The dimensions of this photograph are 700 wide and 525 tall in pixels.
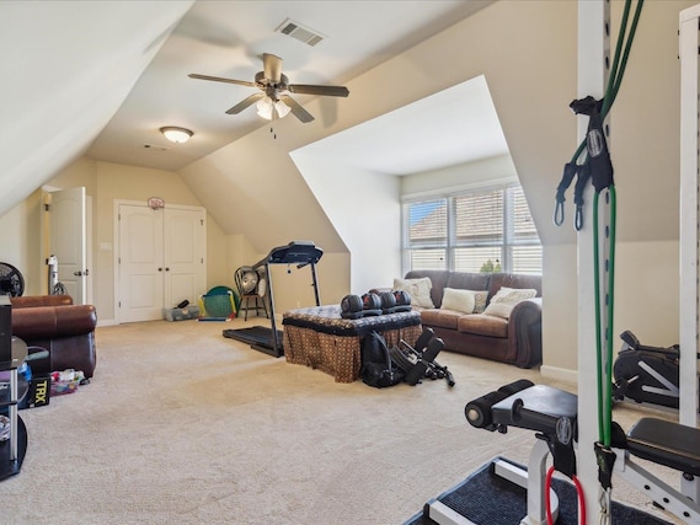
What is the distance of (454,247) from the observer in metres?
5.81

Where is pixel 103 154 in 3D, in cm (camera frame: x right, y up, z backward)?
(-394, 173, -595)

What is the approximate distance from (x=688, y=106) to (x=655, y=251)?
167 centimetres

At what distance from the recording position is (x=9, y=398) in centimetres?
193

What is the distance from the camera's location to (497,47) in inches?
108

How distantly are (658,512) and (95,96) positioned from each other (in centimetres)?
417

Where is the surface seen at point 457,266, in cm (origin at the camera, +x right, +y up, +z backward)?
(163, -6, -580)

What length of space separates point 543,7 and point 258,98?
224 centimetres

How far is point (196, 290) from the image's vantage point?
7.49m

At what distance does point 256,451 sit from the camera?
6.88 ft

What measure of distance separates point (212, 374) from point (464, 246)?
392 centimetres

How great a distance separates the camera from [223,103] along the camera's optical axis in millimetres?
4111

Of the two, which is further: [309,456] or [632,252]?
[632,252]

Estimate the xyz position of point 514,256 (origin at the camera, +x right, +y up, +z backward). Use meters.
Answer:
(2.22, 0.08, -5.14)

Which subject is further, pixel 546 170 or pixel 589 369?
pixel 546 170

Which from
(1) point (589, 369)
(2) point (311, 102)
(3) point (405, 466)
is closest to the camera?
(1) point (589, 369)

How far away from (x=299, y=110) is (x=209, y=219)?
508 cm

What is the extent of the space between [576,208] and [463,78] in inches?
95.6

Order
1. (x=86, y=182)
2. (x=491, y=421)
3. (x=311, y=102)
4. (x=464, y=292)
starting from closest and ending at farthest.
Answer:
(x=491, y=421) → (x=311, y=102) → (x=464, y=292) → (x=86, y=182)

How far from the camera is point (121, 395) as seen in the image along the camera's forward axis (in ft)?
9.84

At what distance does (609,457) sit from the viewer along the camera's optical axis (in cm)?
101

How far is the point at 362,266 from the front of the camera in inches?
235
